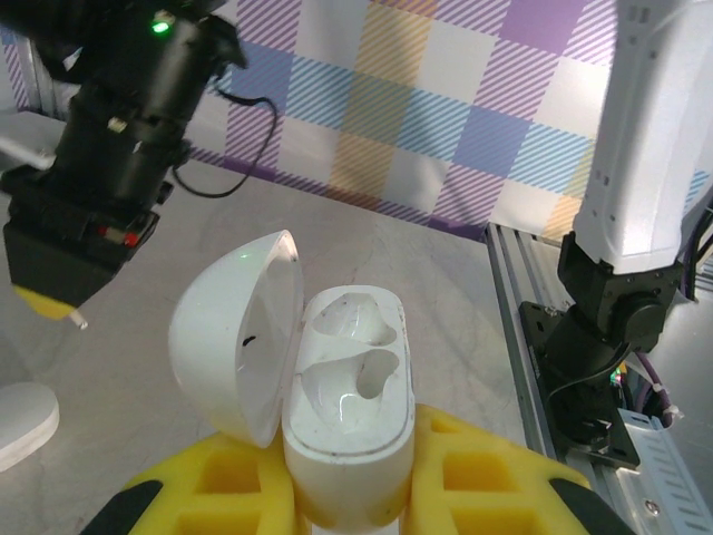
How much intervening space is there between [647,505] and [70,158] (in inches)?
17.92

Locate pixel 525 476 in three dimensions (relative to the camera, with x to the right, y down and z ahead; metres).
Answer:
(0.025, 0.029, 0.061)

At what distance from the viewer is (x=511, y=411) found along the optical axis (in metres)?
0.38

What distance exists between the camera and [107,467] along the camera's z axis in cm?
26.3

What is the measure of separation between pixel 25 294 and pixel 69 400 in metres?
0.08

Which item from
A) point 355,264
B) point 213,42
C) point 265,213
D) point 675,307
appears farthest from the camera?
point 675,307

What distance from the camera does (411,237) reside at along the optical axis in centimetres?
59.6

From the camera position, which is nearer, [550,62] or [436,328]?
[436,328]

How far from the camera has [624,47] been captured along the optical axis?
267 mm

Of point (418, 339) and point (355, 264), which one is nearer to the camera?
point (418, 339)

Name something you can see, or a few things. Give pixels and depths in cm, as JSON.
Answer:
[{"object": "open charging case", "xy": [348, 412], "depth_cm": 6.5}]

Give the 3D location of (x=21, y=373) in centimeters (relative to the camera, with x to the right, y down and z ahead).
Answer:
(-22.7, 7.3, 29.9)

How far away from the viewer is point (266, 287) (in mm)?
77

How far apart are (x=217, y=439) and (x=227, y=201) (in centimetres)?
52.1

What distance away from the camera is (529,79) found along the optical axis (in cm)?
58.8

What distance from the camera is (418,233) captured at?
0.61m

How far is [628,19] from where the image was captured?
25.8 cm

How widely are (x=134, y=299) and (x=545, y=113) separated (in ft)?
1.87
